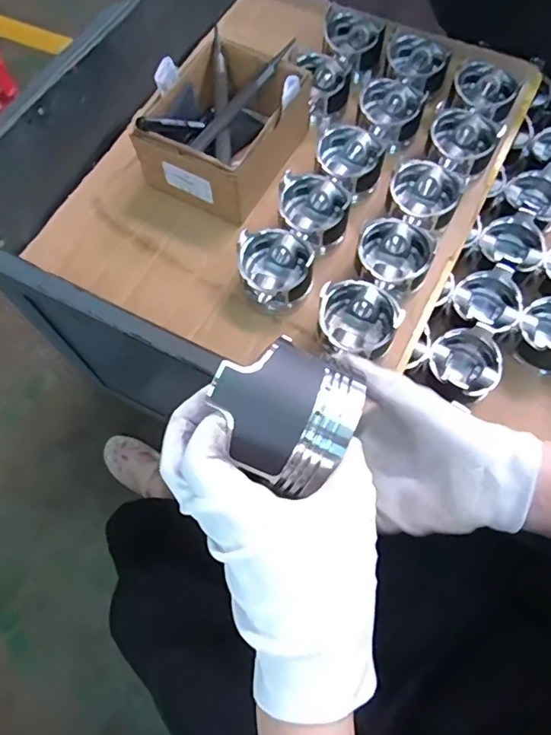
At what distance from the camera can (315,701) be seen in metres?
0.221

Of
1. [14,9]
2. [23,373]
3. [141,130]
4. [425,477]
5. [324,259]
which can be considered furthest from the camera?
[14,9]

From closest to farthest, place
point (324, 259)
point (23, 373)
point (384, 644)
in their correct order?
point (384, 644) → point (324, 259) → point (23, 373)

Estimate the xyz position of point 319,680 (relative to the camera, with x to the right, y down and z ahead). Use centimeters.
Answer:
(1.9, 13.6, 22.2)

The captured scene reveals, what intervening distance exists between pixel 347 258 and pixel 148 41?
0.418 m

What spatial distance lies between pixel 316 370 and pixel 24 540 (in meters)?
1.028

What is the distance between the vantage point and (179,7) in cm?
72.9

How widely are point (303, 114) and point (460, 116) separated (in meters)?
0.210

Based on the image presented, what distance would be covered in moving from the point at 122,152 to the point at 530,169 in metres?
0.579

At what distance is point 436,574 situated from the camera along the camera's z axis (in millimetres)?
384

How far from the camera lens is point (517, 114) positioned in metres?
0.759

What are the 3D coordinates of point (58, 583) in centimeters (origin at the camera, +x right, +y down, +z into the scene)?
(-44.6, 44.3, 104.8)

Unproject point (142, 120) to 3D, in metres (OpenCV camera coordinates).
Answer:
(-0.157, -0.292, 0.605)

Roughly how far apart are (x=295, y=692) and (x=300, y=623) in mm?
30

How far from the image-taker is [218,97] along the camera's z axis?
676 mm

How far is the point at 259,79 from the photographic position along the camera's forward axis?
0.654 meters

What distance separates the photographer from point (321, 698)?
0.222m

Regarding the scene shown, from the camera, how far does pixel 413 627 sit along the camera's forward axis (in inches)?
14.50

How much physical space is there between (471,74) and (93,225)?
0.565m

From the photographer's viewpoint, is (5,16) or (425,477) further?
(5,16)

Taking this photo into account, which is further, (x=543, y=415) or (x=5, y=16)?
(x=5, y=16)

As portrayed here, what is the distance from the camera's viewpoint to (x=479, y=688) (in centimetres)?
34.5

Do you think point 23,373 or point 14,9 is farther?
point 14,9
